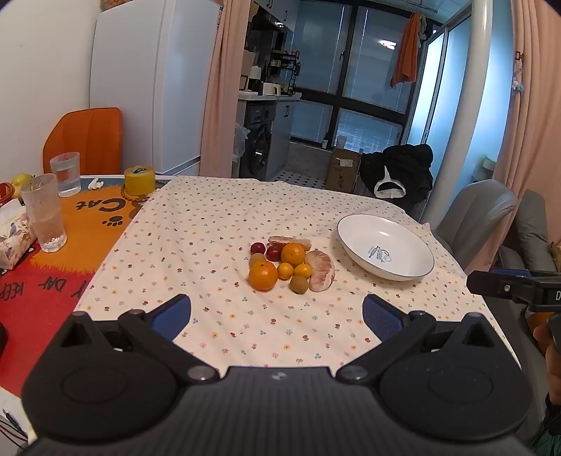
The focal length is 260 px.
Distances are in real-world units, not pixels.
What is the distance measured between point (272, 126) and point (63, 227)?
208.1 centimetres

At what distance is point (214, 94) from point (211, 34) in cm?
33.2

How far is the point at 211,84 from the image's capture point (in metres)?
1.131

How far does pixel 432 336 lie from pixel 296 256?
0.333m

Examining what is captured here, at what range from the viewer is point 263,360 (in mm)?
275

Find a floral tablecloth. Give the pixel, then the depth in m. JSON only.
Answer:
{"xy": [211, 225], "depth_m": 0.490}

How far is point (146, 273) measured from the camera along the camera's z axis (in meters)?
0.352

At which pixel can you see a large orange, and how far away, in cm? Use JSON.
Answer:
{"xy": [263, 275], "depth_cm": 35.9}

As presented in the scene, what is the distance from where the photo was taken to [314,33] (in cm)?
233.6

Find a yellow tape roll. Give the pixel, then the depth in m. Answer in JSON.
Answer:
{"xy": [140, 179], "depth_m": 0.542}

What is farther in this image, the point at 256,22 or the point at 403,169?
the point at 256,22

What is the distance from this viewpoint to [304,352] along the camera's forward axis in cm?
29.0

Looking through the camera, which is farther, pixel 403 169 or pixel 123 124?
pixel 403 169

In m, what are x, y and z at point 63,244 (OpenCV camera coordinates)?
(-0.394, 0.018, 0.361)

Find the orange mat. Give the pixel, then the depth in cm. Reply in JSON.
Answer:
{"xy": [87, 225], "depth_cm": 42.6}

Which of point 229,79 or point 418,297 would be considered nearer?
point 418,297

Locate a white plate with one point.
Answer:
[355, 242]

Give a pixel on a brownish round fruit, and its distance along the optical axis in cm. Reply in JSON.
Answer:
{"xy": [299, 284], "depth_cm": 37.0}

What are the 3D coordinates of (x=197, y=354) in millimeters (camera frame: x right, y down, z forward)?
(-91, 136, 264)

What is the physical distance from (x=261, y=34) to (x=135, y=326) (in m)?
3.189

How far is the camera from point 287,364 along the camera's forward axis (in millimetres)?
276

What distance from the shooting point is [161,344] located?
70 millimetres

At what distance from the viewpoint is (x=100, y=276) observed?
0.320 metres
